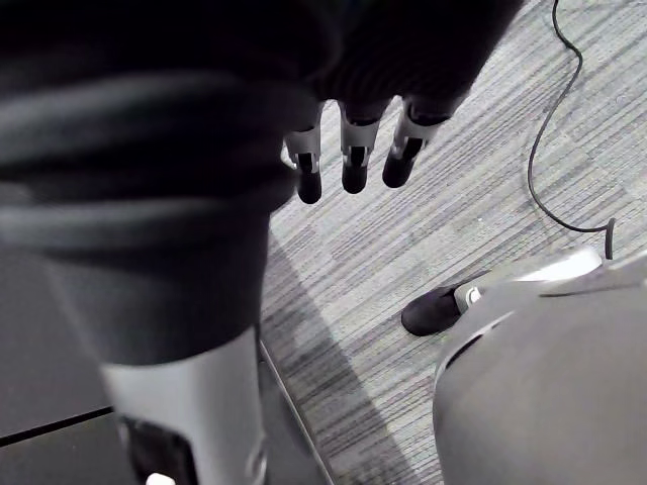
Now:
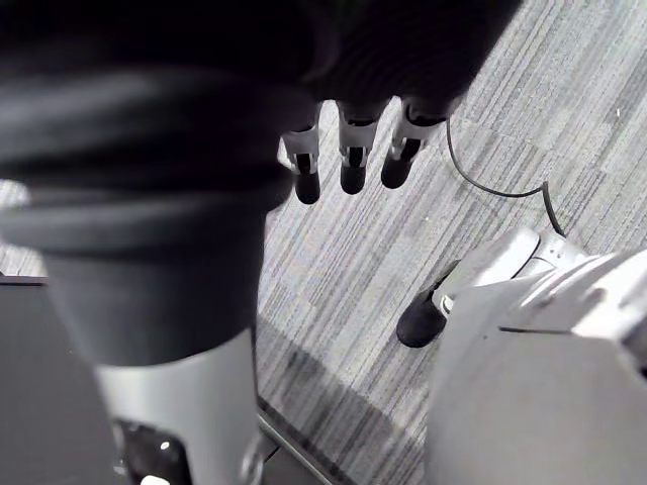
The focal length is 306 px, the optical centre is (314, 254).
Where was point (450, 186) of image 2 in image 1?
[518, 196]
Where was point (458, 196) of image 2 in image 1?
[522, 209]
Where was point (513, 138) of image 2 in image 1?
[605, 173]
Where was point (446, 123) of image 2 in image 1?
[544, 131]
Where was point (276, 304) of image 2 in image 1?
[300, 244]
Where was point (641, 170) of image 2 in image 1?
out of view
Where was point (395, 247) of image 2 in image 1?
[434, 236]
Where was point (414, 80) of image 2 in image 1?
on the gripper
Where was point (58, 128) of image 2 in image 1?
on the gripper
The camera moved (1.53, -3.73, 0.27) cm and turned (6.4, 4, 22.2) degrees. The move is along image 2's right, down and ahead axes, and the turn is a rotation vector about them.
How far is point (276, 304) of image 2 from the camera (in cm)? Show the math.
In image 1: (300, 244)
Lens distortion: small
Without the rotation = (300, 244) rotated by (-6.4, -4, -22.2) degrees = (283, 288)
Parallax in y = 288 - 304 = -16 px
Pixels from centre = 288 - 254 = 34 px
Depth = (focal length · move down - pixels from centre · move ahead) / parallax = (306 · (-3.73) - 34 · 0.27) / (-16) = (-1141.38 - 9.18) / (-16) = -1150.56 / (-16) = 71.9 cm
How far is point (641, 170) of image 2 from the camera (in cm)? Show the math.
In image 1: out of view, so can't triangulate
Depth by eye ≈ 54.8 cm
